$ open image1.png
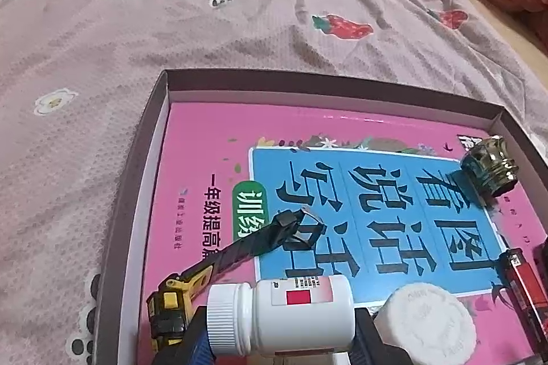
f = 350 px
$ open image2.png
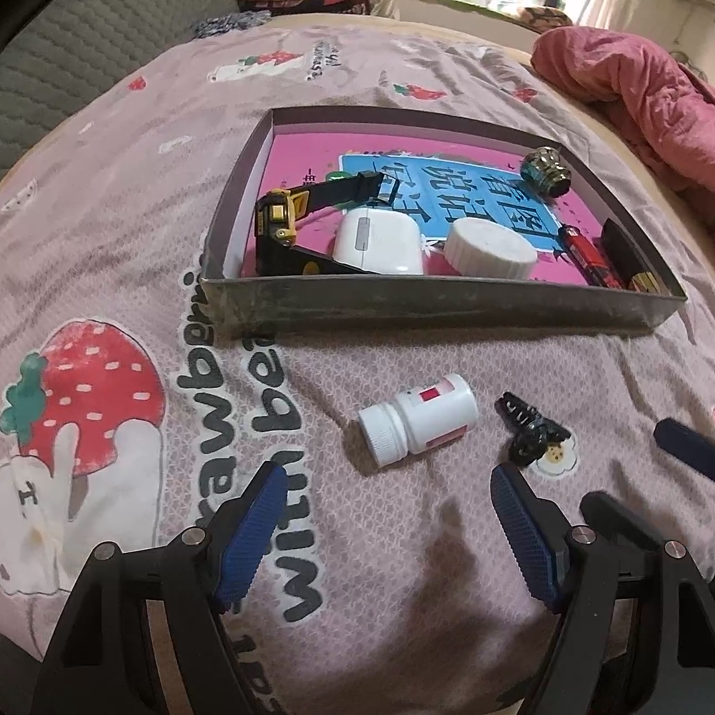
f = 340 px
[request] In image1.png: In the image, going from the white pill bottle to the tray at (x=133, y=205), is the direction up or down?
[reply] up
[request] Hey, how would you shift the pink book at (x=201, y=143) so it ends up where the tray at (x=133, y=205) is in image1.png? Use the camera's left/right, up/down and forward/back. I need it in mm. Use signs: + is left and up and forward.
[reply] (23, -44, -54)
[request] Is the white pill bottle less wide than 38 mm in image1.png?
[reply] yes
